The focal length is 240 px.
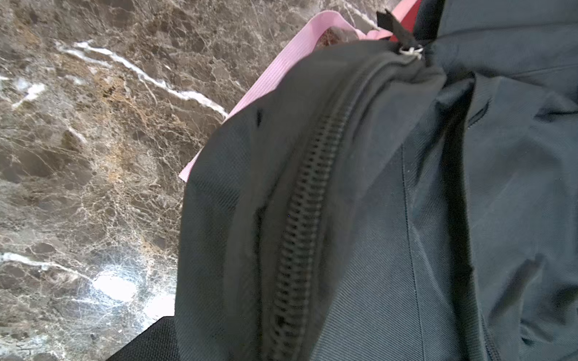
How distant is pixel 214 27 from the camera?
231 millimetres

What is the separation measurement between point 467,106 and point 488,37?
4.0cm

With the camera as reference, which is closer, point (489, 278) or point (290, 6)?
point (489, 278)

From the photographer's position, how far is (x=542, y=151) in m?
0.192

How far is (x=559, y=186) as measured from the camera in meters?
0.196

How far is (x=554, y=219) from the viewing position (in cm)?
19.5

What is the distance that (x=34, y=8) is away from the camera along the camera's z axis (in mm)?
184

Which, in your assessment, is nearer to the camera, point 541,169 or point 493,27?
point 493,27

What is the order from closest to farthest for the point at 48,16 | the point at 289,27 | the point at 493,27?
the point at 493,27
the point at 48,16
the point at 289,27

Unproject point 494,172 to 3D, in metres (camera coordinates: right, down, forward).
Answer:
(0.144, -0.005, 0.182)

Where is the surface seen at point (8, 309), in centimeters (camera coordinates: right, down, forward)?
(-22.2, 9.5, 17.2)

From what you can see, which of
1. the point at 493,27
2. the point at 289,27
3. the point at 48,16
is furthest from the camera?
the point at 289,27

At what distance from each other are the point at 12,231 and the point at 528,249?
0.394 metres

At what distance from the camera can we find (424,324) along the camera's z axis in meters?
0.155

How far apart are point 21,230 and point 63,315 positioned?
0.239 ft

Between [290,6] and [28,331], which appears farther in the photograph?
[290,6]

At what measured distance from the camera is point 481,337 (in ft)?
0.516

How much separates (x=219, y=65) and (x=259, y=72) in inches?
1.56

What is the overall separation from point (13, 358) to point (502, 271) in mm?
377

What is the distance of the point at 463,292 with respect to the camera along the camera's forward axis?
0.537 ft

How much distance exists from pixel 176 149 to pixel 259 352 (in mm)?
190

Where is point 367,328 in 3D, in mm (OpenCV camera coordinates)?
(44, 78, 137)

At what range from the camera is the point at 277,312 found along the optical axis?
67mm
